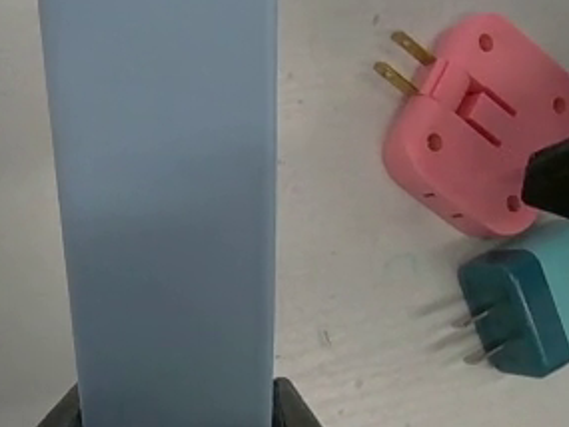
[INFO] the spot at [110, 82] z-depth: 87 millimeters
[INFO] the spot at [52, 44] z-depth: 86 millimeters
[INFO] the spot at [286, 366] z-depth: 240 millimeters
[INFO] the spot at [234, 204] z-depth: 93 millimeters
[INFO] the spot at [402, 246] z-depth: 261 millimeters
[INFO] the spot at [134, 322] z-depth: 97 millimeters
[INFO] the spot at [408, 158] camera range: 248 millimeters
